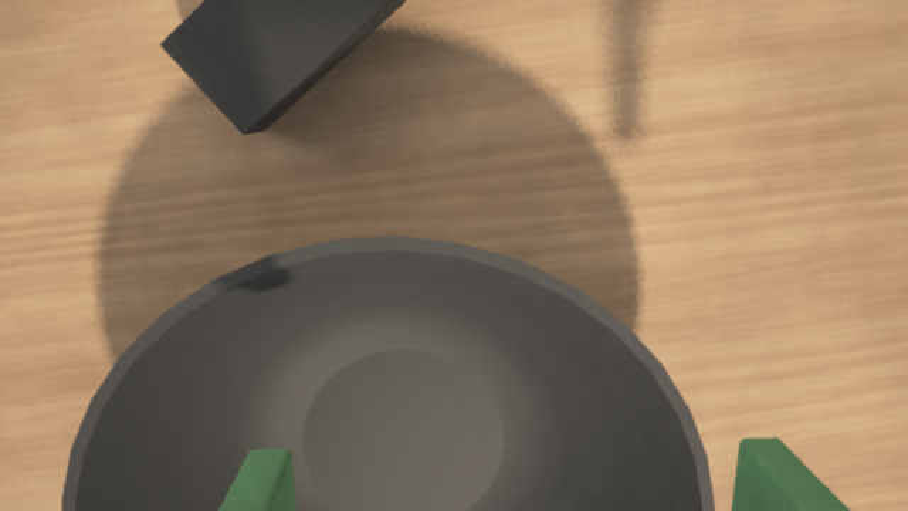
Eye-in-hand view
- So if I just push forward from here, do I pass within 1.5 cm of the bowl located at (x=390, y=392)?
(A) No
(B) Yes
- A
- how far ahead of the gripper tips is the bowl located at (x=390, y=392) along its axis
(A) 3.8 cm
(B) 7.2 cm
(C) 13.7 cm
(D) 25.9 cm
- B
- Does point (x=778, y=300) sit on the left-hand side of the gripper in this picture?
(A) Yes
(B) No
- B
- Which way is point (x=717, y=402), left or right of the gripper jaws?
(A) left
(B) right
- B
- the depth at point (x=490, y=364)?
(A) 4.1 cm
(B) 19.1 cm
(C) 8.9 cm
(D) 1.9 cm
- B
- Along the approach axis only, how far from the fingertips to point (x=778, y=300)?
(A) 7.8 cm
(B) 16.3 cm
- A
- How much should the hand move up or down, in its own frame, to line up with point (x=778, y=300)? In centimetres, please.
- 1.1 cm up
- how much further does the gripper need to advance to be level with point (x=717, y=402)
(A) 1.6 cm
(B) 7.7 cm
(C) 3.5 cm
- B
